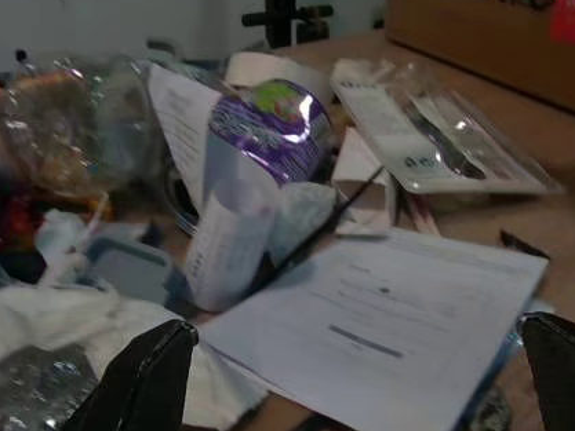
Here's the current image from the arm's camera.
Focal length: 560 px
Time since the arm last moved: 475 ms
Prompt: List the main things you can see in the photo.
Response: Printed papers, plastic packaging, a purple wrapper, a cardboard box, a gray plastic container, a thin black stick, black gripper fingers

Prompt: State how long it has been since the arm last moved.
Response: It has been 475 ms since the arm last moved.

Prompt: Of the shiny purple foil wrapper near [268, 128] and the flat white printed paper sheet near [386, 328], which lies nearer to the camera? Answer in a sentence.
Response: The flat white printed paper sheet sits closer.

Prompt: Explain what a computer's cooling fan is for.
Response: It moves air through the computer to carry heat away from its parts.

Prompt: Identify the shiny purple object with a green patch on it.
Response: A crumpled foil wrapper

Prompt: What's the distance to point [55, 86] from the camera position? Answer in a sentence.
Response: I'd say 10.0 in.

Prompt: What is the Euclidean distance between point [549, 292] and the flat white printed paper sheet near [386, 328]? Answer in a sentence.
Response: The distance is about 3.5 in.

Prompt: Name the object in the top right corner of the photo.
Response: It is a brown cardboard box.

